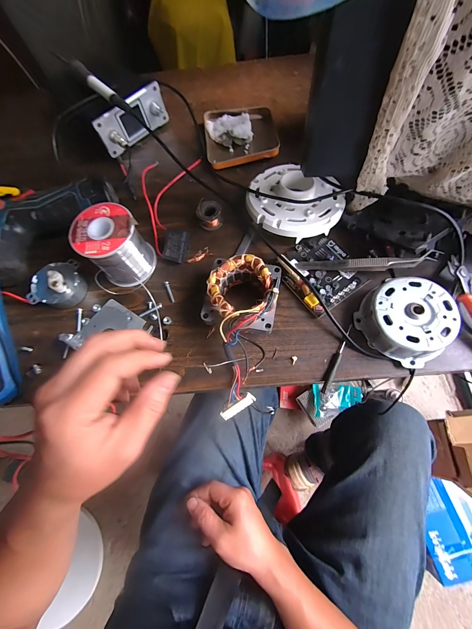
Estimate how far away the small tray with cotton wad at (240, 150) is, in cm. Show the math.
Edge pixels: (205, 140), (279, 140)
Actual size ≈ 10.3 cm
Size in the image = 279 - 205 = 74 px
Focal length ≈ 260 px
Depth = focal length × actual size / size in the image = 260 × 10.3 / 74 = 36.2 cm
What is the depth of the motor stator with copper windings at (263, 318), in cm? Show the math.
Edge pixels: (207, 288), (277, 298)
Actual size ≈ 7.3 cm
Size in the image = √((277 - 207)² + (298 - 288)²) = 71 px
Depth = focal length × actual size / size in the image = 260 × 7.3 / 71 = 26.7 cm
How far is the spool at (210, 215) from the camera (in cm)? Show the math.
Edge pixels: (209, 200), (209, 231)
Actual size ≈ 3.9 cm
Size in the image = 231 - 200 = 31 px
Depth = focal length × actual size / size in the image = 260 × 3.9 / 31 = 32.7 cm
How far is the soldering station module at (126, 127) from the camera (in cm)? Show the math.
Edge pixels: (101, 141), (163, 100)
Actual size ≈ 10.2 cm
Size in the image = √((163 - 101)² + (141 - 100)²) = 74 px
Depth = focal length × actual size / size in the image = 260 × 10.2 / 74 = 35.8 cm
